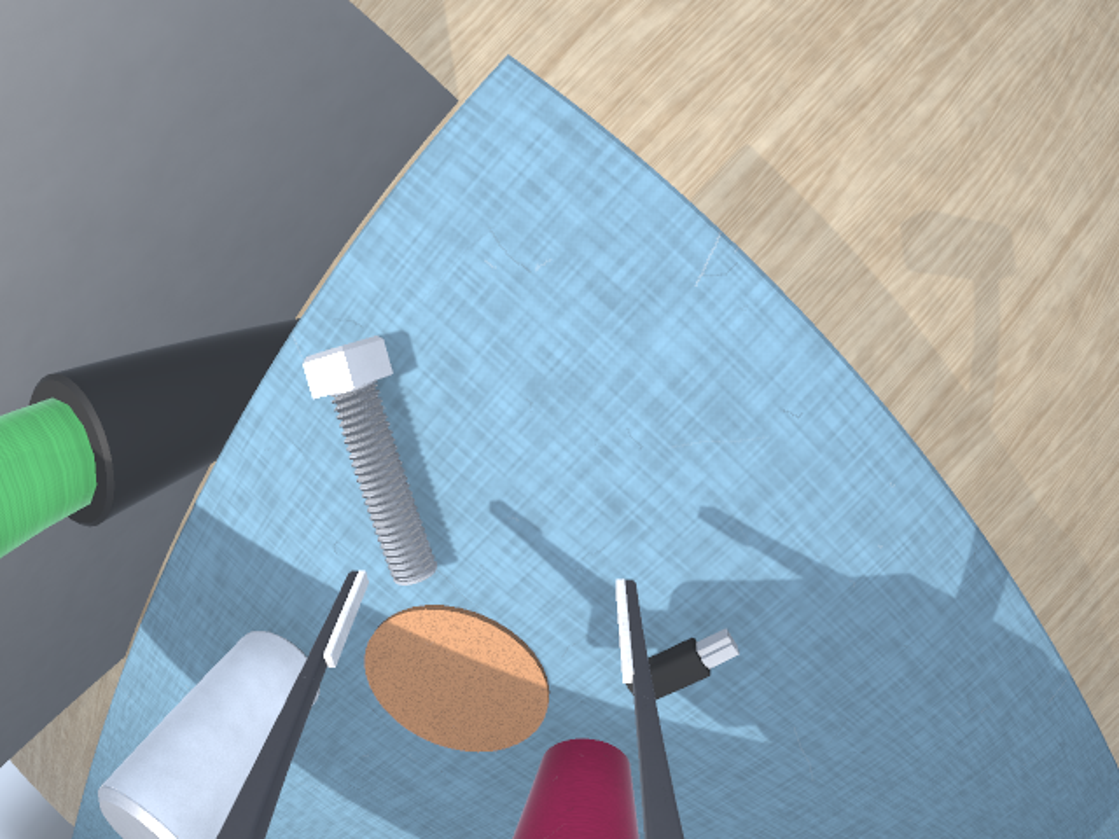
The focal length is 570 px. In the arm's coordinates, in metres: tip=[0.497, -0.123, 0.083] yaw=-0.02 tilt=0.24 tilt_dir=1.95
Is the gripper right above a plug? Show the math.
Plug: pixel (689, 663)
Spot straight below the gripper: (530, 489)
Offset right in the picture ≈ 0.068 m
Offset up in the picture ≈ -0.072 m
Picture right, in the arm's axes = (cos(yaw), sin(yaw)) = (cos(-0.02), sin(-0.02)) = (1.000, -0.020)
Picture up, in the arm's axes = (-sin(yaw), cos(yaw)) = (0.020, 1.000)
Move = offset right × picture right + offset up × picture up = 0.068 × (1.000, -0.020) + (-0.072) × (0.020, 1.000) = (0.067, -0.073) m
Target = tip + move = (0.497, -0.123) + (0.067, -0.073) = (0.564, -0.196) m
Distance to move = √(0.067² + (-0.073)²) = 0.099 m
Lined up (within 0.02 m)? 0.099 ≥ 0.02, so no
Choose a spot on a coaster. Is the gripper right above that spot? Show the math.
Coaster: pixel (457, 679)
Spot straight below the gripper: (530, 489)
Offset right in the picture ≈ -0.037 m
Offset up in the picture ≈ -0.099 m
Picture right, in the arm's axes = (cos(yaw), sin(yaw)) = (cos(-0.02), sin(-0.02)) = (1.000, -0.020)
Picture up, in the arm's axes = (-sin(yaw), cos(yaw)) = (0.020, 1.000)
Move = offset right × picture right + offset up × picture up = -0.037 × (1.000, -0.020) + (-0.099) × (0.020, 1.000) = (-0.039, -0.098) m
Target = tip + move = (0.497, -0.123) + (-0.039, -0.098) = (0.458, -0.221) m
Distance to move = √((-0.039)² + (-0.098)²) = 0.105 m
Lined up (within 0.02 m)? 0.105 ≥ 0.02, so no
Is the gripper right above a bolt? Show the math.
Bolt: pixel (375, 451)
Spot straight below the gripper: (530, 489)
Offset right in the picture ≈ -0.054 m
Offset up in the picture ≈ 0.021 m
Picture right, in the arm's axes = (cos(yaw), sin(yaw)) = (cos(-0.02), sin(-0.02)) = (1.000, -0.020)
Picture up, in the arm's axes = (-sin(yaw), cos(yaw)) = (0.020, 1.000)
Move = offset right × picture right + offset up × picture up = -0.054 × (1.000, -0.020) + 0.021 × (0.020, 1.000) = (-0.054, 0.022) m
Target = tip + move = (0.497, -0.123) + (-0.054, 0.022) = (0.443, -0.101) m
Distance to move = √((-0.054)² + 0.022²) = 0.058 m
Lined up (within 0.02 m)? 0.058 ≥ 0.02, so no
